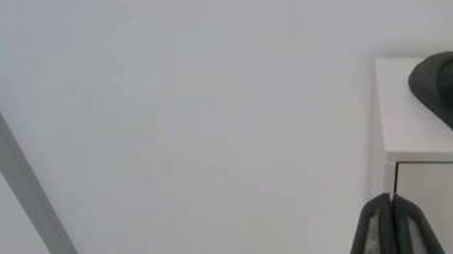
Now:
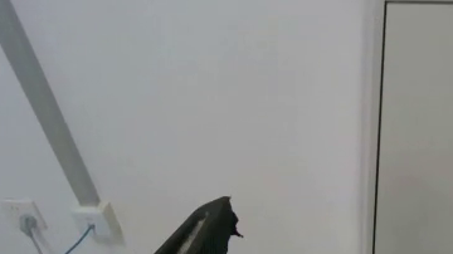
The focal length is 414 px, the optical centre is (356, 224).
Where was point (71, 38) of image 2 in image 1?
[56, 131]
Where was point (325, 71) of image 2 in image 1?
[328, 161]
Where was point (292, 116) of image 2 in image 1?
[293, 203]
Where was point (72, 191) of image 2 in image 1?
out of view
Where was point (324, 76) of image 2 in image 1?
[326, 166]
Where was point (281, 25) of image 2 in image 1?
[280, 118]
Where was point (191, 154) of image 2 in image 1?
[187, 238]
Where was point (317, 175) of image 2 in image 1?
out of view
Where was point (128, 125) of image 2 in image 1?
[120, 212]
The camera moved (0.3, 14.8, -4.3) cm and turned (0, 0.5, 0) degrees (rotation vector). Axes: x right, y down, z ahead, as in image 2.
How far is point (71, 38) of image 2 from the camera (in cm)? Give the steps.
Match in image 1: (56, 131)
Lens distortion: small
Without the rotation = (56, 131) rotated by (0, -0.5, 0) degrees = (50, 130)
Parallax in y = 130 - 38 = 92 px
Pixels from centre = 130 - 224 = -94 px
Depth = (focal length * move down - pixels from centre * move ahead) / parallax = (414 * 14.8 - (-94) * (-4.3)) / 92 = (6127.2 - 404.2) / 92 = 5723 / 92 = 62.2 cm
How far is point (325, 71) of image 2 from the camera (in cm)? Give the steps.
Match in image 1: (328, 161)
Lens distortion: small
Without the rotation = (328, 161) rotated by (0, -0.5, 0) degrees = (324, 161)
Parallax in y = 161 - 71 = 90 px
Pixels from centre = 161 - 224 = -63 px
Depth = (focal length * move down - pixels from centre * move ahead) / parallax = (414 * 14.8 - (-63) * (-4.3)) / 90 = (6127.2 - 270.9) / 90 = 5856.3 / 90 = 65.1 cm
